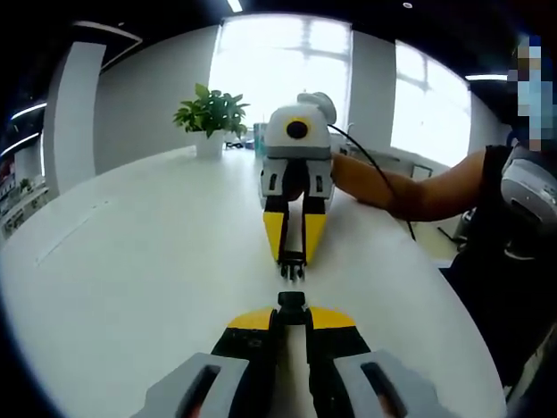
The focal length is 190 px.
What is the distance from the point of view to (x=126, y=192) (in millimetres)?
345

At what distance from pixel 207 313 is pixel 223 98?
2.955ft

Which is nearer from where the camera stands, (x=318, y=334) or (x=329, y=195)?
(x=318, y=334)

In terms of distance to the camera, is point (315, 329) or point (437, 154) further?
point (437, 154)

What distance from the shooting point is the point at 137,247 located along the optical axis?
176 millimetres

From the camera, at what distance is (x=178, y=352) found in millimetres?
82

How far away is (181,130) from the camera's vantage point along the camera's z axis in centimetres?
214.1

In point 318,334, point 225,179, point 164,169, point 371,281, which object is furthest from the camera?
point 164,169

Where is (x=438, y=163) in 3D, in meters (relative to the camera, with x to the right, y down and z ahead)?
(2.246, -0.703, 1.905)

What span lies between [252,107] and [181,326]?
2419 mm

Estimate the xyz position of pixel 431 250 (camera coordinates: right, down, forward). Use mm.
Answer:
(1643, 418, 1506)

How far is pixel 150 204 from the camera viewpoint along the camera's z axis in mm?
292

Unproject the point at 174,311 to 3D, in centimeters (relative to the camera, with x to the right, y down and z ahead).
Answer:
(-8.0, 7.5, 11.2)

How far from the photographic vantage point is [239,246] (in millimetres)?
200

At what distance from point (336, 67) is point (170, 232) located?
8.355 feet

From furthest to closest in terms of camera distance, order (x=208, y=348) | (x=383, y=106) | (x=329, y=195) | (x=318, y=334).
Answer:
(x=383, y=106) > (x=329, y=195) > (x=208, y=348) > (x=318, y=334)

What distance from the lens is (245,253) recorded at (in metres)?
0.189

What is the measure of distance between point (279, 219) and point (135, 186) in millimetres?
435

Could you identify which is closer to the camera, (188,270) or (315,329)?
(315,329)

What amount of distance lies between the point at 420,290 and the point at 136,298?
25.9cm

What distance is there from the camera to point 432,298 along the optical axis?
0.119 meters

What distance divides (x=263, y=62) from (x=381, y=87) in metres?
1.485

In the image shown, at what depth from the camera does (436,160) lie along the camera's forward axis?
6.364 ft
